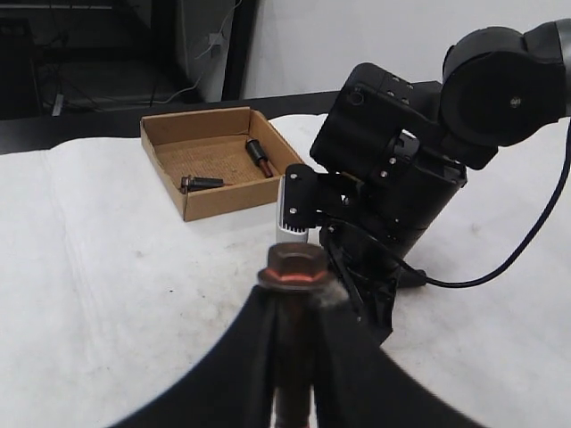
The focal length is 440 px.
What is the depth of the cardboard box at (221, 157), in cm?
54.9
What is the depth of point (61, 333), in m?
0.351
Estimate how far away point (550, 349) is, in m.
0.442
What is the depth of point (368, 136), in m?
0.305
